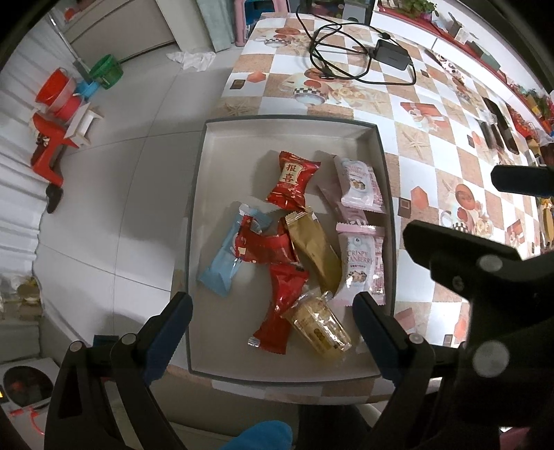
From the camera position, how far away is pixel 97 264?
32.59 inches

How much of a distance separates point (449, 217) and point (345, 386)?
0.261 meters

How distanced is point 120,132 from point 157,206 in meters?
0.665

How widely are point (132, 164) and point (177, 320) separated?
1137 millimetres

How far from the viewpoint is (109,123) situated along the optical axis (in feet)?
3.189

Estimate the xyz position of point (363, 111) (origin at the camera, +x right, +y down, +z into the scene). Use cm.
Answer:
(13.1, -18.0, 24.7)

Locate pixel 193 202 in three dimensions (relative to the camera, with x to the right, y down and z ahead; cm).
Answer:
(-8.1, -3.5, 20.7)

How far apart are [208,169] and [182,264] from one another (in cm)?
11.6

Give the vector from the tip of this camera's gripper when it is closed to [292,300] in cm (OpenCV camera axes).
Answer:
(2.0, 2.6, 6.5)

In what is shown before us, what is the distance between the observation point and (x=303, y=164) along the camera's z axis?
21.1 cm

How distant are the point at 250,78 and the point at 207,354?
39.2 cm

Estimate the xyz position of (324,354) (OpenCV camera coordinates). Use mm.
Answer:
(54, 121, 188)

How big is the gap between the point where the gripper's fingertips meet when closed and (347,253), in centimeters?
9.3

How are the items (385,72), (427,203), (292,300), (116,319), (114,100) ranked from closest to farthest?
(292,300), (427,203), (385,72), (116,319), (114,100)

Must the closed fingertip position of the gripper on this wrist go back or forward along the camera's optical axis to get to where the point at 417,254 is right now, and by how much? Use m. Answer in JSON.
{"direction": "back", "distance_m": 0.061}

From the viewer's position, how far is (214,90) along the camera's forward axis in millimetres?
926

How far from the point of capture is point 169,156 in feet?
2.877

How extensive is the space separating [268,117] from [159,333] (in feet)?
0.768

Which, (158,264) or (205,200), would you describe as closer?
(205,200)

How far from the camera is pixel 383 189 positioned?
20.5 centimetres

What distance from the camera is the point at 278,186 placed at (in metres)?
0.207

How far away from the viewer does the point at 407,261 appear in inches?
8.52

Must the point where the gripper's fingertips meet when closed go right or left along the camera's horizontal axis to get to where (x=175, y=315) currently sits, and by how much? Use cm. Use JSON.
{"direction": "left", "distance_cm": 4.5}

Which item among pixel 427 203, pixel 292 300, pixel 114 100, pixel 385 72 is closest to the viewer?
pixel 292 300

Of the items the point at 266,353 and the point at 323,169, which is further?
the point at 323,169

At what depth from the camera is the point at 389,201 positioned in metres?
0.195

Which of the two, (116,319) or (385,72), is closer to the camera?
(385,72)
